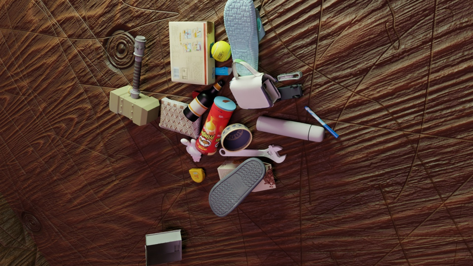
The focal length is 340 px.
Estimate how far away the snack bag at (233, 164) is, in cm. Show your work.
Opposite edges: (218, 174), (274, 178)
True size ≈ 20.9 cm
Size in the image = √((274 - 218)² + (178 - 174)²) = 56 px
Distance = focal length × true size / size in the image = 340 × 20.9 / 56 = 126.9 cm
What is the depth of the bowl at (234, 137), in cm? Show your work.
Opposite edges: (220, 137), (252, 137)
True size ≈ 11.3 cm
Size in the image = 252 - 220 = 32 px
Distance = focal length × true size / size in the image = 340 × 11.3 / 32 = 120.1 cm
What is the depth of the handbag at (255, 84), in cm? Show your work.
Opposite edges: (229, 88), (277, 88)
True size ≈ 15.2 cm
Size in the image = 277 - 229 = 48 px
Distance = focal length × true size / size in the image = 340 × 15.2 / 48 = 107.7 cm
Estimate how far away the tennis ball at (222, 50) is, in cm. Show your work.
Opposite edges: (221, 40), (221, 62)
True size ≈ 7.1 cm
Size in the image = 62 - 40 = 22 px
Distance = focal length × true size / size in the image = 340 × 7.1 / 22 = 109.7 cm
